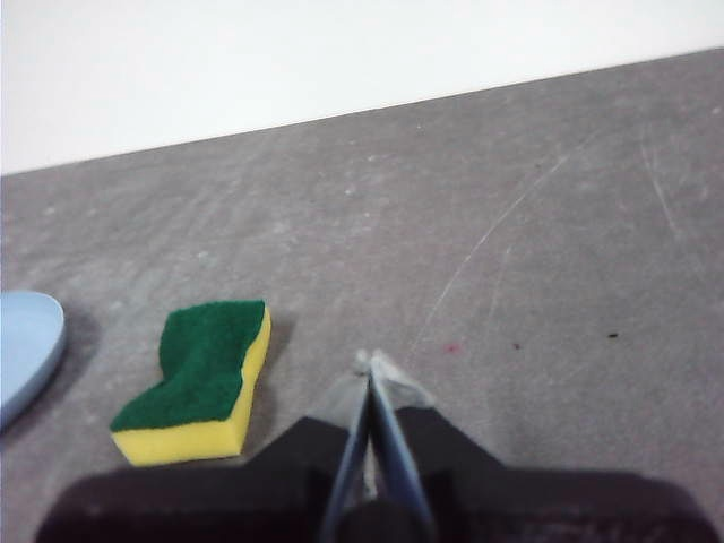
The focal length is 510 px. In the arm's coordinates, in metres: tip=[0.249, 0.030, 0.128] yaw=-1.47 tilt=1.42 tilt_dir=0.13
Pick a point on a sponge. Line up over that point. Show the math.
Sponge: at (205, 380)
Spot straight below the gripper: below the image
Error right in the image ~ -0.107 m
Error up in the image ~ 0.111 m
Image right, in the arm's axes = (cos(yaw), sin(yaw)) = (cos(-1.47), sin(-1.47)) = (0.101, -0.995)
Image up, in the arm's axes = (-sin(yaw), cos(yaw)) = (0.995, 0.101)
Move = error right * image right + error up * image up = -0.107 * (0.101, -0.995) + 0.111 * (0.995, 0.101) = (0.100, 0.118) m
Goal = tip + move = (0.249, 0.030) + (0.100, 0.118) = (0.349, 0.148) m
Length of the move = sqrt(0.100**2 + 0.118**2) = 0.155 m
Already lined up (within 0.02 m)? 0.155 >= 0.02, so no
